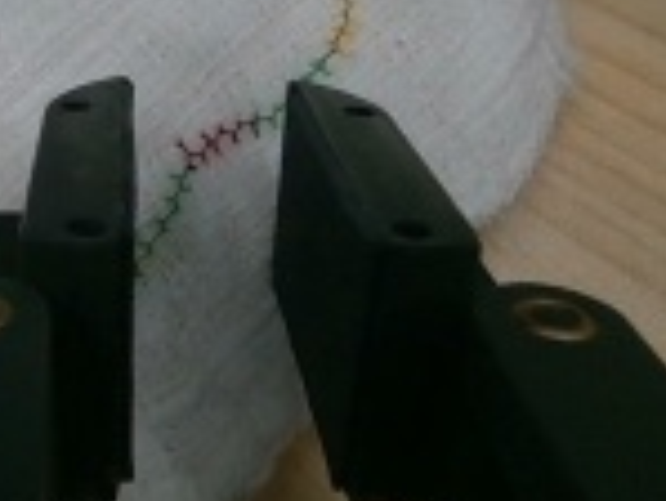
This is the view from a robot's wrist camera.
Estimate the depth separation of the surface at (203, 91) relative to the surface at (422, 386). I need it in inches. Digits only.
1.2

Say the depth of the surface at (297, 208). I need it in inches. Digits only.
3.6

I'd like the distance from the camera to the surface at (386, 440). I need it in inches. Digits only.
3.2

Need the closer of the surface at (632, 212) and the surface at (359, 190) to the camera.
surface at (359, 190)

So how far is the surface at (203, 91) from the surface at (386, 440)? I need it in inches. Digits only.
1.8

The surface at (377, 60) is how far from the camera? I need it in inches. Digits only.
4.4

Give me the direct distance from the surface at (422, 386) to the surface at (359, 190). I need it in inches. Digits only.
0.6

